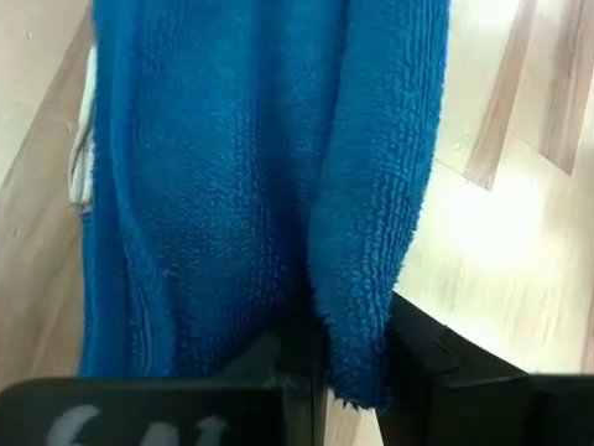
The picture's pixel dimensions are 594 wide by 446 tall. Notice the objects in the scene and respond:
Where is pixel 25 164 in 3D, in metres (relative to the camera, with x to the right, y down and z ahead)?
(-0.059, -0.013, 0.087)

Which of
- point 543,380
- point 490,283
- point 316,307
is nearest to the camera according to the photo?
point 543,380

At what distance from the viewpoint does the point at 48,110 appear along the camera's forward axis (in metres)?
0.089

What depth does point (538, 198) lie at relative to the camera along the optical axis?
0.162m

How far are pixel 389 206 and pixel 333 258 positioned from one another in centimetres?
1.6

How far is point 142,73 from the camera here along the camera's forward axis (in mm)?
93

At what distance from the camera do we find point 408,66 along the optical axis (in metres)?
0.088

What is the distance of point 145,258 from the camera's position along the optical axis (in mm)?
89

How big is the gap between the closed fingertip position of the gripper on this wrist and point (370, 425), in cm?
4.8

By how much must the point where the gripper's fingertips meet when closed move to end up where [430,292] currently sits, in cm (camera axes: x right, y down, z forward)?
(3.3, 0.4, 2.7)

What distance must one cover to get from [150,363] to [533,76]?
0.175 meters

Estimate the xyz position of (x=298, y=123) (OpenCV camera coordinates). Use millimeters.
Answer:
(0, -25, 99)

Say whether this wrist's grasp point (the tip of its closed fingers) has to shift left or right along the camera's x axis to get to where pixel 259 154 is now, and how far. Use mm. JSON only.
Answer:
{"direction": "left", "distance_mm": 21}

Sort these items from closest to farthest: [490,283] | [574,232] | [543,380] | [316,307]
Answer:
1. [543,380]
2. [316,307]
3. [490,283]
4. [574,232]

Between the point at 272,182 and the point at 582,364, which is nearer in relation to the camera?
the point at 272,182

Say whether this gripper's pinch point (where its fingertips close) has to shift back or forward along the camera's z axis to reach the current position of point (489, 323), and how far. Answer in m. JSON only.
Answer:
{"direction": "forward", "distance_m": 0.039}

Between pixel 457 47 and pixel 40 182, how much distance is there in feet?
0.452

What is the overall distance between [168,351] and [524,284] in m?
0.137

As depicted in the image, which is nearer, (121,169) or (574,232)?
(121,169)

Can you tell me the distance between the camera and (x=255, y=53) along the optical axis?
0.331 ft

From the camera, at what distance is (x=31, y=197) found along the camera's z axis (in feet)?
0.287

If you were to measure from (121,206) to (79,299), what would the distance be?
2.4cm

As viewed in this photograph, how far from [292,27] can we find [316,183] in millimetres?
41

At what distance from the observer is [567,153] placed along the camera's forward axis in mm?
171

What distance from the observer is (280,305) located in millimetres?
96

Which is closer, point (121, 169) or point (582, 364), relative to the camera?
point (121, 169)

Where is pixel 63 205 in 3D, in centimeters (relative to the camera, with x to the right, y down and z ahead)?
(-5.2, -0.4, 9.0)
